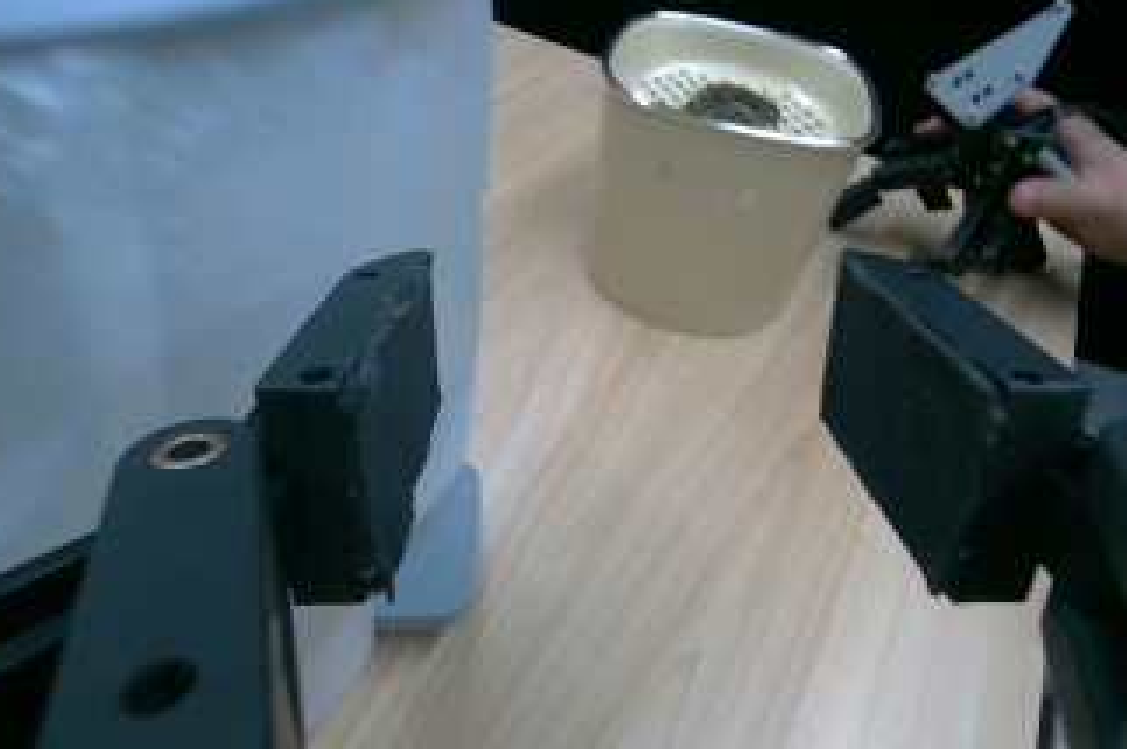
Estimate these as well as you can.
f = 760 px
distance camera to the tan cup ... 37.6 centimetres.
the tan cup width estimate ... 12.0 centimetres.
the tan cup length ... 18.8 centimetres.
